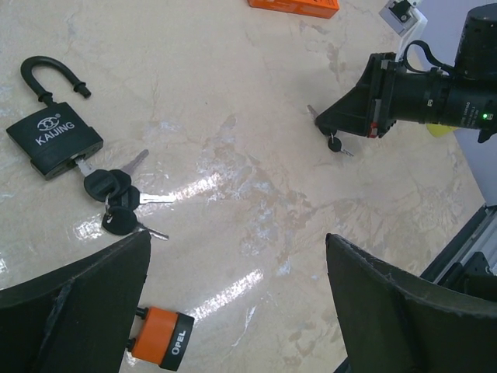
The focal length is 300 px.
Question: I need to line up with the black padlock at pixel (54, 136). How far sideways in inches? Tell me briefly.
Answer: Roughly 6.2 inches left.

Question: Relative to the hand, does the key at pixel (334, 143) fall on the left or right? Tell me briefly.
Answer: Going by the photo, right.

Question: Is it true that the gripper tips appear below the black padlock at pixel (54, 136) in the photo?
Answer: Yep.

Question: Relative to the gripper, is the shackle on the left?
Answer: yep

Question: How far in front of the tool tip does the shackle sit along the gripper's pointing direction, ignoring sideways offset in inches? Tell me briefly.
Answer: Around 7.4 inches forward.

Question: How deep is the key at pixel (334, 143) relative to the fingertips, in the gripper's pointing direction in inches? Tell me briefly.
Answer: Approximately 10.7 inches.

